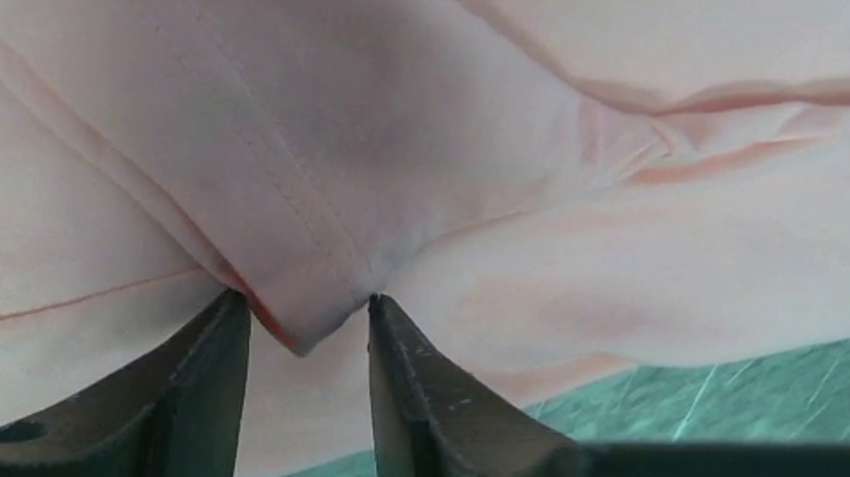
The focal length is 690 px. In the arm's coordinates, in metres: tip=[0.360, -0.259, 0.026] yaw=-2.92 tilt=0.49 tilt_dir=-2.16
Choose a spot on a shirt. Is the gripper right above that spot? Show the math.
Shirt: pixel (304, 283)
Spot straight below the gripper: (298, 290)
Error right in the picture: about 0.002 m
Error up in the picture: about 0.002 m
Picture right, in the arm's axes = (cos(yaw), sin(yaw)) = (cos(-2.92), sin(-2.92)) = (-0.976, -0.220)
Picture up, in the arm's axes = (-sin(yaw), cos(yaw)) = (0.220, -0.976)
Move = error right * picture right + error up * picture up = 0.002 * (-0.976, -0.220) + 0.002 * (0.220, -0.976) = (-0.002, -0.002) m
New position = tip + move = (0.360, -0.259) + (-0.002, -0.002) = (0.358, -0.261) m
Length of the move = sqrt((-0.002)^2 + (-0.002)^2) = 0.003 m
Lined up (within 0.02 m)? 0.003 < 0.02, so yes
